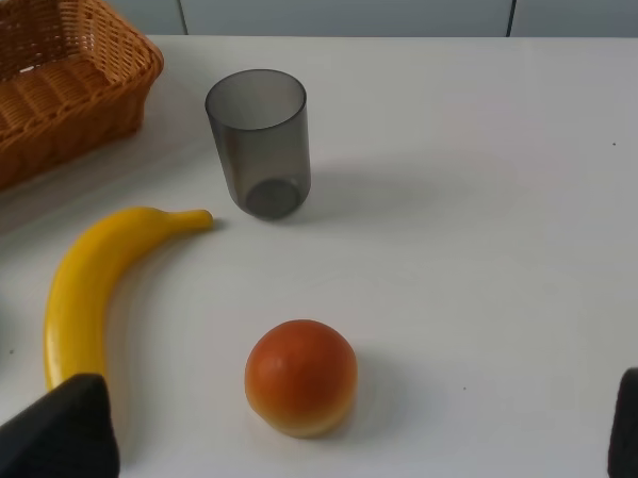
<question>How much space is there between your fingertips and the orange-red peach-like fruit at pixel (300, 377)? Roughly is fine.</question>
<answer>About 23 cm</answer>
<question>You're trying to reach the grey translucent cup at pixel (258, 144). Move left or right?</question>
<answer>Left</answer>
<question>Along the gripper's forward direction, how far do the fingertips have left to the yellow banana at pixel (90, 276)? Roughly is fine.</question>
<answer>About 27 cm</answer>
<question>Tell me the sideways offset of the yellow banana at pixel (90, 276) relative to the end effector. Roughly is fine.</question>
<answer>Left: 16 cm</answer>
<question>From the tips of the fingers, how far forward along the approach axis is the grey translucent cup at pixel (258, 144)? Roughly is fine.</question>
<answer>About 33 cm</answer>
